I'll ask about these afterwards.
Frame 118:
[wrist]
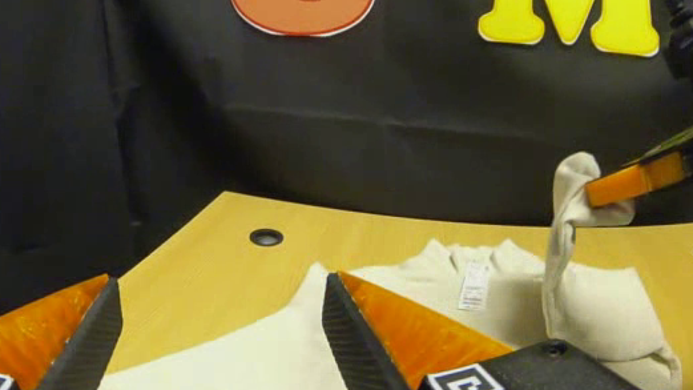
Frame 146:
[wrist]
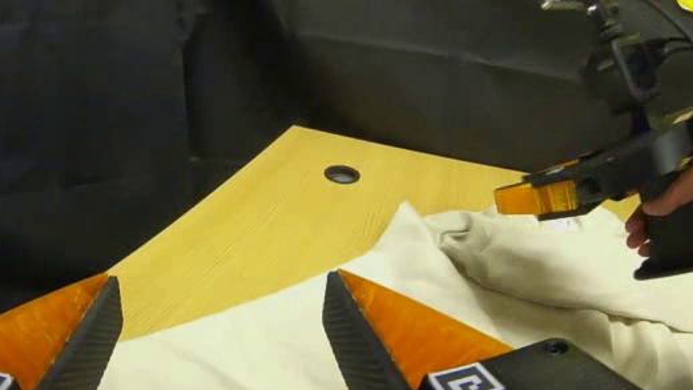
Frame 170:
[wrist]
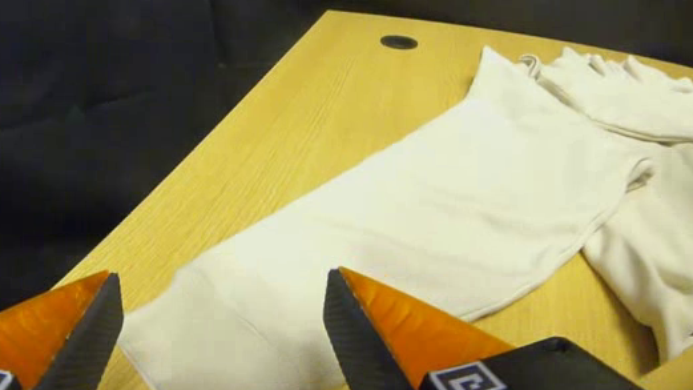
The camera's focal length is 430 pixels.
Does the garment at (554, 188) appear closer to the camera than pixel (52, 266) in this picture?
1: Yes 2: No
1: Yes

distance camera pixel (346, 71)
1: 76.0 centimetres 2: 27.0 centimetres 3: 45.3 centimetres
3: 45.3 centimetres

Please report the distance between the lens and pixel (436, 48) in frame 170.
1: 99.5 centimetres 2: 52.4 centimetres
2: 52.4 centimetres

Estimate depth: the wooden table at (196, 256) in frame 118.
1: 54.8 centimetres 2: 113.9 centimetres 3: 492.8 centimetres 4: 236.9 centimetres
1: 54.8 centimetres

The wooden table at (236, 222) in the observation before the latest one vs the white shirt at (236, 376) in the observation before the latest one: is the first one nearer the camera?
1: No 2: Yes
1: No

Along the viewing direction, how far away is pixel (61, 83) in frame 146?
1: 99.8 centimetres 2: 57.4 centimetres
2: 57.4 centimetres

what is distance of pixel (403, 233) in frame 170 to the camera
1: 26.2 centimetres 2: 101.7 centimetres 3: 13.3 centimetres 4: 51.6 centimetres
1: 26.2 centimetres

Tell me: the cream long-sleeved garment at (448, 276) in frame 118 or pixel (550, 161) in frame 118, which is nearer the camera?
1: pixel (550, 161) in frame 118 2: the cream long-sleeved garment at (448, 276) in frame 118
2: the cream long-sleeved garment at (448, 276) in frame 118

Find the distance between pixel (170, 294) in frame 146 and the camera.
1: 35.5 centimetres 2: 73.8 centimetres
1: 35.5 centimetres

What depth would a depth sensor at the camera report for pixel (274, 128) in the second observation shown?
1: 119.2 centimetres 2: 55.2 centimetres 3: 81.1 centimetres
3: 81.1 centimetres

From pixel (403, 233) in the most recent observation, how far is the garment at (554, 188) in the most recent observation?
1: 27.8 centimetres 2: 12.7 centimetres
2: 12.7 centimetres

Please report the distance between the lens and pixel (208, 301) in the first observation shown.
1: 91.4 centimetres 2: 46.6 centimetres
2: 46.6 centimetres

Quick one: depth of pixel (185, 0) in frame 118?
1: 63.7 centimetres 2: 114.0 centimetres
1: 63.7 centimetres

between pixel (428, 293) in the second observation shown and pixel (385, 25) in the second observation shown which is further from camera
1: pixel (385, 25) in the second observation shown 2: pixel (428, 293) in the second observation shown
1: pixel (385, 25) in the second observation shown

